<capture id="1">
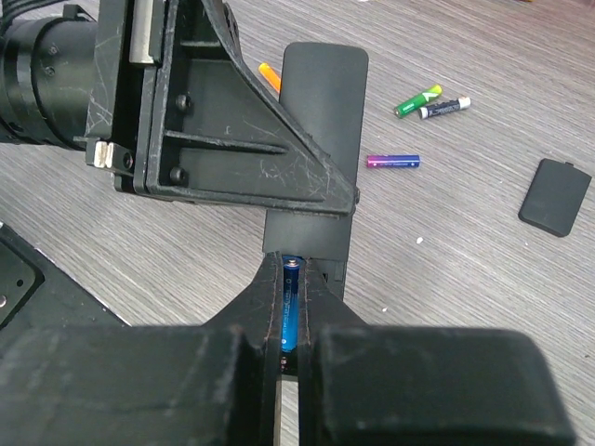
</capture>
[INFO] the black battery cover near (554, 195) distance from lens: 28 cm.
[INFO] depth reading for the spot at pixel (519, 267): 28 cm.
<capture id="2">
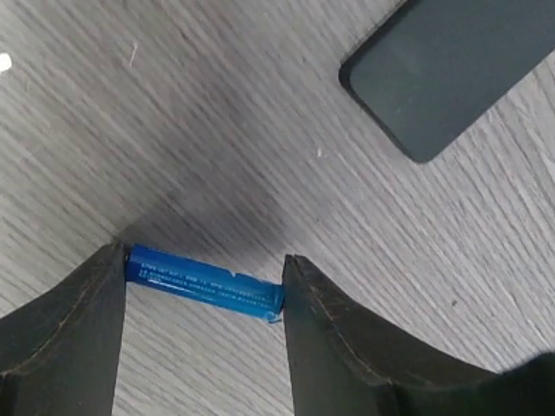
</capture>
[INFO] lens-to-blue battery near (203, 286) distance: 14 cm.
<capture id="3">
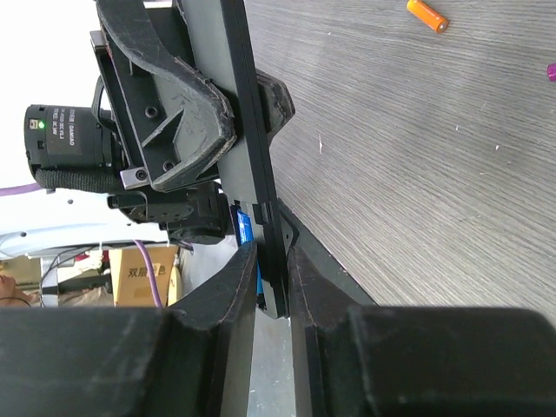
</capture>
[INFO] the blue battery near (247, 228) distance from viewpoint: 15 cm.
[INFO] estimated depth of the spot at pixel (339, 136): 37 cm.
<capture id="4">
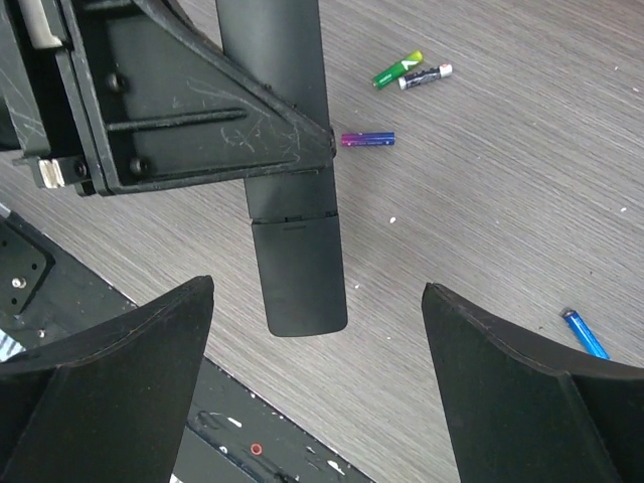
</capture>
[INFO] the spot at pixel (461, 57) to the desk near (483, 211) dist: 13 cm.
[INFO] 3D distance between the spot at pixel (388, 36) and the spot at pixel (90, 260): 34 cm.
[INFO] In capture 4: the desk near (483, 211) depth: 31 cm.
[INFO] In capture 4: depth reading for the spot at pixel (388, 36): 32 cm.
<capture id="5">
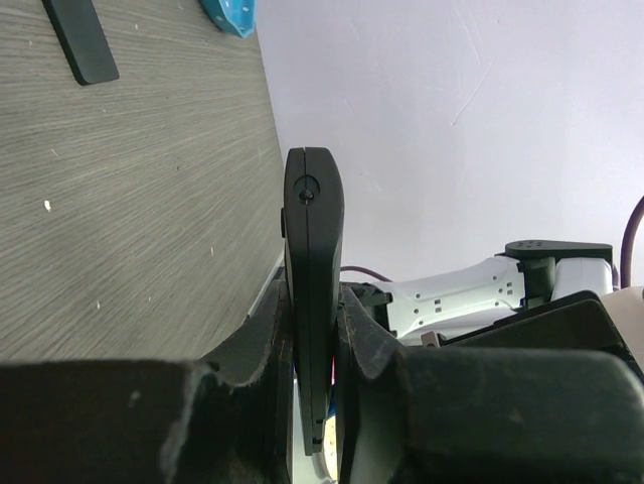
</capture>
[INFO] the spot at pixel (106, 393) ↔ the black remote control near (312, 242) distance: 6 cm.
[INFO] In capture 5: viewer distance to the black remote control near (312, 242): 9 cm.
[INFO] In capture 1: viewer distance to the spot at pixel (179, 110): 15 cm.
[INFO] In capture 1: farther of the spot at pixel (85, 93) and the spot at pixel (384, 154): The spot at pixel (384, 154).
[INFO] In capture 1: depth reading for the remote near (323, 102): 16 cm.
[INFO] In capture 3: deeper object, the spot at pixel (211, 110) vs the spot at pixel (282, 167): The spot at pixel (282, 167).
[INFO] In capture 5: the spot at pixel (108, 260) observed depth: 24 cm.
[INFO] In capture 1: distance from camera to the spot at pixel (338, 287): 16 cm.
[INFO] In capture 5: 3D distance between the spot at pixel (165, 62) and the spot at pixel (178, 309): 21 cm.
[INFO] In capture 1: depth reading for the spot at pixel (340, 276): 16 cm.
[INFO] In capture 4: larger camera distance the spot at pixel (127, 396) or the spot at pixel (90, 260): The spot at pixel (90, 260).
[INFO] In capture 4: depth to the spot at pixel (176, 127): 15 cm.
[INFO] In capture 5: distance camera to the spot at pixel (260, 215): 54 cm.
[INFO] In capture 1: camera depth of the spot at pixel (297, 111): 16 cm.
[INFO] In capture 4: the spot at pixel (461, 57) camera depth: 31 cm.
